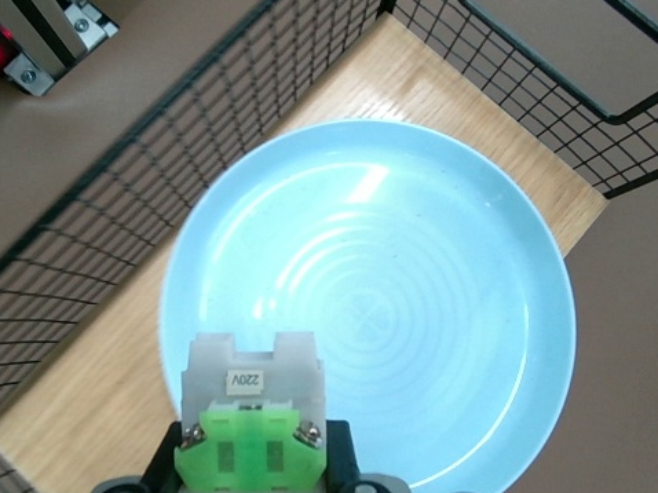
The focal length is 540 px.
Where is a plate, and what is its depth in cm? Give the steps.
Location: (373, 236)
Endpoints: (188, 219), (571, 378)
Span in pixels = √((571 - 188)² + (378 - 219)²) = 415 px
True span ≈ 18.5 cm
Distance = focal length · true span / span in pixels = 540 · 18.5 / 415 = 24.1 cm
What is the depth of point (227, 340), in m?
0.147
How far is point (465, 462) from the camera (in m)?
0.242
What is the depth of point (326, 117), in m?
0.271
